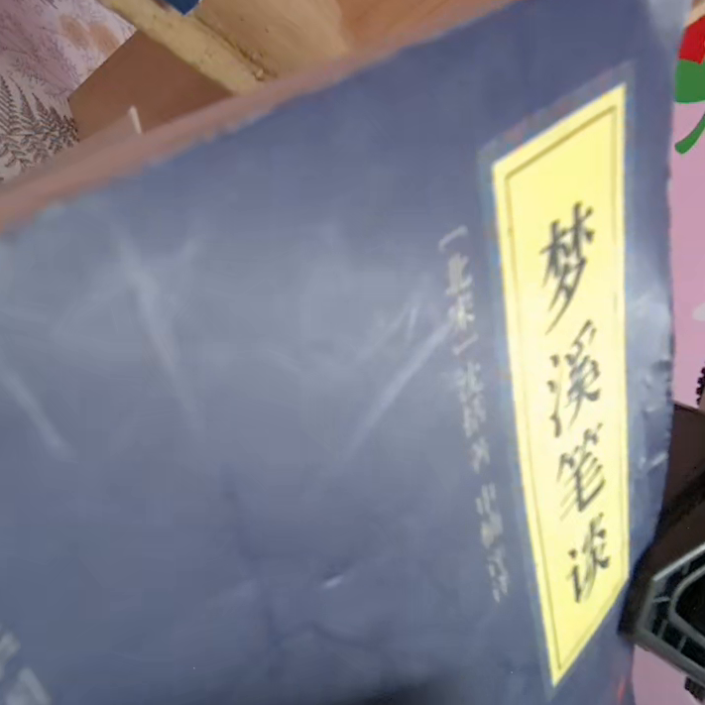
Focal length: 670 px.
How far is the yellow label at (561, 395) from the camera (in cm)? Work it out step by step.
Actual size ≈ 9.2 cm
Opposite edges: (560, 120), (563, 679)
Size in pixels = √((563 − 560)² + (679 − 120)²) = 559 px
Distance = focal length × actual size ÷ size in pixels = 670 × 9.2 ÷ 559 = 11.0 cm
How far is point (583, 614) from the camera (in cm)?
12.5
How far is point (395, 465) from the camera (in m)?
0.082
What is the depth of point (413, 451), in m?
0.084
